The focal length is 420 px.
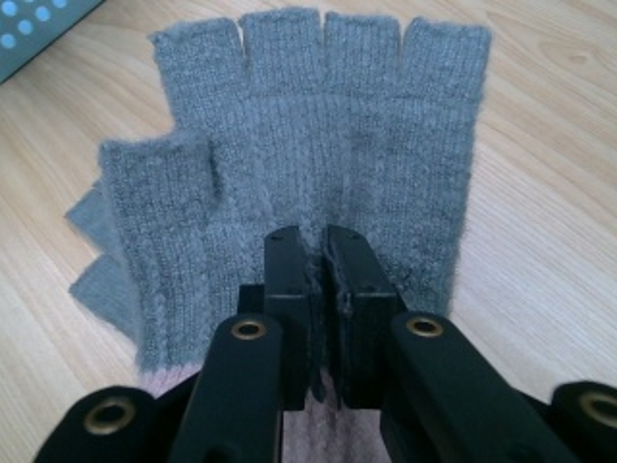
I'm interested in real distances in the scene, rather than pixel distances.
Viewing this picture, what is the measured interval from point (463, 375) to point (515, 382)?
0.173 meters

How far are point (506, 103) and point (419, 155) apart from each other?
15.6cm

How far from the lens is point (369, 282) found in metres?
0.081

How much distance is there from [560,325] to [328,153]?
6.28 inches

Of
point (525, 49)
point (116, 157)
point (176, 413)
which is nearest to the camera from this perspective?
point (176, 413)

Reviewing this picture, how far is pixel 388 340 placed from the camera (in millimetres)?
73

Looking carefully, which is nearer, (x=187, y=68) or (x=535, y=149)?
(x=187, y=68)

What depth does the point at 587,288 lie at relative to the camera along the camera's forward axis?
22.0 cm

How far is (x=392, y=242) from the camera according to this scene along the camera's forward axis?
5.50 inches

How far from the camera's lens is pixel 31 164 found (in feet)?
0.846

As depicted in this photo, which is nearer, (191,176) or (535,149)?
(191,176)

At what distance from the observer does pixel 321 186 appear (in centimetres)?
13.3

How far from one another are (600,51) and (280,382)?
303 millimetres

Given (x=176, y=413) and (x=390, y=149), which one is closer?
(x=176, y=413)

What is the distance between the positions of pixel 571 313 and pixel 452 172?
131 mm

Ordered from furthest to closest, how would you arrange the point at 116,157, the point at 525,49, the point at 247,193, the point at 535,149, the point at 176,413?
the point at 525,49
the point at 535,149
the point at 247,193
the point at 116,157
the point at 176,413

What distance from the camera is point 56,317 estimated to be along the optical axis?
22.3 centimetres

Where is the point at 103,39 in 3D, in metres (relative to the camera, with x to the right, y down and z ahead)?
(-0.148, -0.139, 0.290)

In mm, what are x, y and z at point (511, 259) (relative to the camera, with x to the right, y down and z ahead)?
(105, 15, 226)

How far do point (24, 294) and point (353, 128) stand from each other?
0.213m

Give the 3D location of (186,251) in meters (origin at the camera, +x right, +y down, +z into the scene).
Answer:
(-0.040, 0.007, 0.134)

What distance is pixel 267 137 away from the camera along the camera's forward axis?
0.426ft

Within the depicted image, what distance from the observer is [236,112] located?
13.0 centimetres
